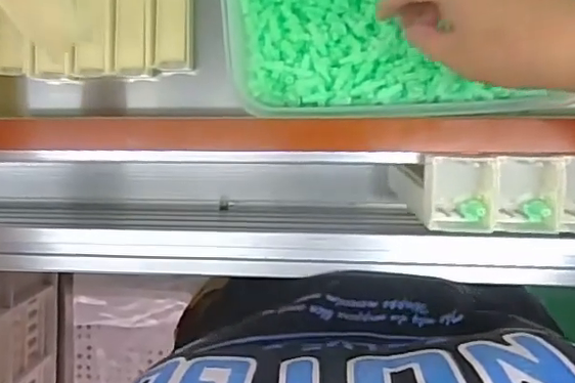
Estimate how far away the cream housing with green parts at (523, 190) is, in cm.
33.3
